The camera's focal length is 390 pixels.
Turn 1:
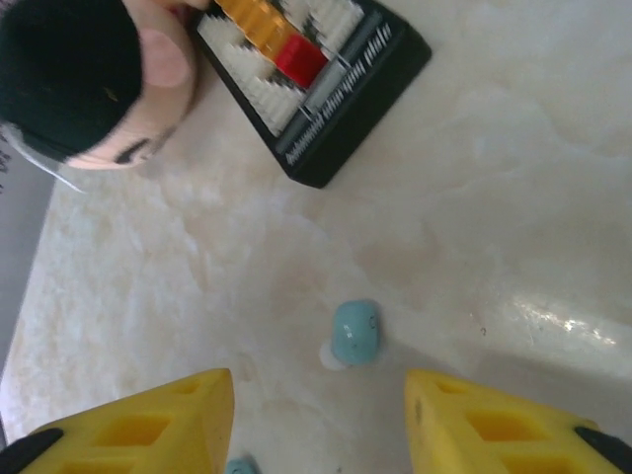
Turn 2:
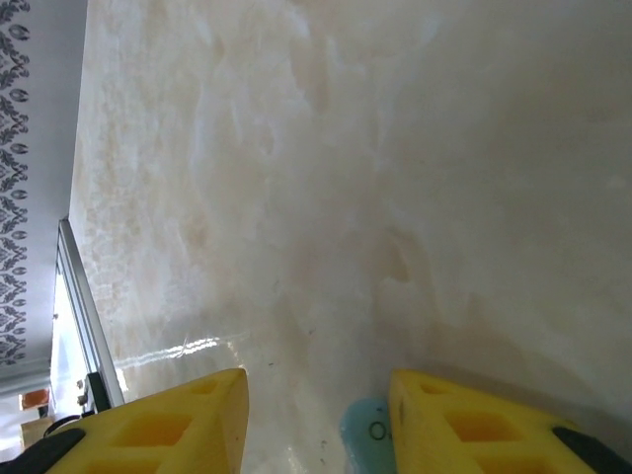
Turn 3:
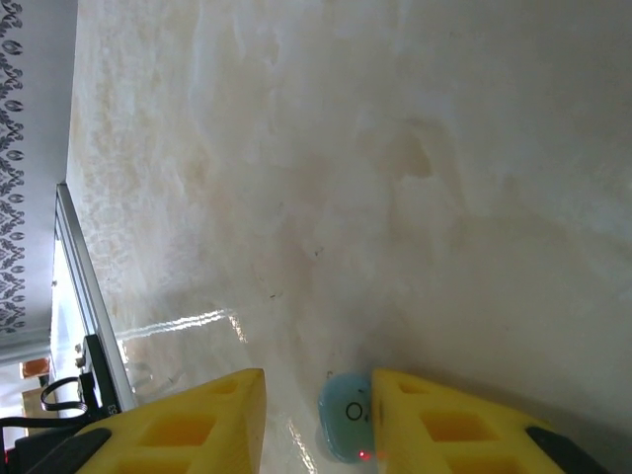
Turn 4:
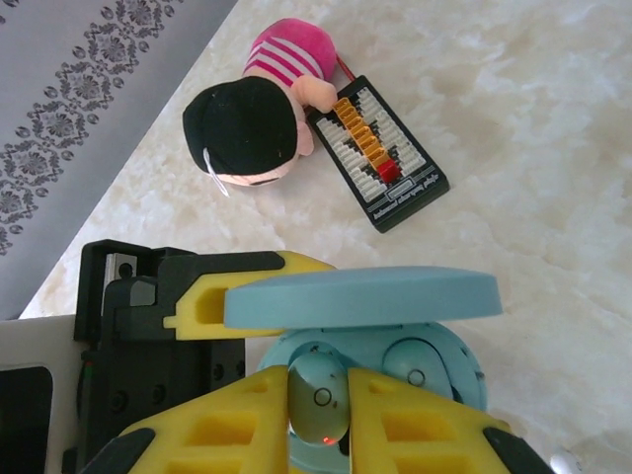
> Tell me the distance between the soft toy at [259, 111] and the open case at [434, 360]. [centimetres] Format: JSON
{"value_cm": 27.4}
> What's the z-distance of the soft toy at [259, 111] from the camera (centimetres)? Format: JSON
{"value_cm": 31.8}
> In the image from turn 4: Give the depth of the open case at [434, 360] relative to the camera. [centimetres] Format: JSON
{"value_cm": 9.2}
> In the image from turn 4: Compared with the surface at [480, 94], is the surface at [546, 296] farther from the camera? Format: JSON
{"value": false}
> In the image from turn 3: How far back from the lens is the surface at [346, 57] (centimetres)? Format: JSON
{"value_cm": 10.2}
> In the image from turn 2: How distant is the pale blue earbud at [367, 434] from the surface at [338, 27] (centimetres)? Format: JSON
{"value_cm": 11.1}
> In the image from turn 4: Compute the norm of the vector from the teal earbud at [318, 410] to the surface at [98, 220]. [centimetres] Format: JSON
{"value_cm": 51.3}
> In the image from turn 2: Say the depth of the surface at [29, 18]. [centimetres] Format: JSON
{"value_cm": 34.7}
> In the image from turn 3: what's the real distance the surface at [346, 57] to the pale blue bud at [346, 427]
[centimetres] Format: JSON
{"value_cm": 9.6}
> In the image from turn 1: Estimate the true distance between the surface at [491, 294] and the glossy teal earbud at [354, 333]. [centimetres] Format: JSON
{"value_cm": 4.4}
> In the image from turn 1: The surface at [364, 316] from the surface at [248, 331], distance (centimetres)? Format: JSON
{"value_cm": 7.2}
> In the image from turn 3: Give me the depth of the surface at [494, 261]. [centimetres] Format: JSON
{"value_cm": 7.6}
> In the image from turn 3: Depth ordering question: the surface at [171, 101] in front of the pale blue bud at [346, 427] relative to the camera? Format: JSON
{"value": false}
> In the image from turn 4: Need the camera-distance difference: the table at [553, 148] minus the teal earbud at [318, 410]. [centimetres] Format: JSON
{"value_cm": 19.7}
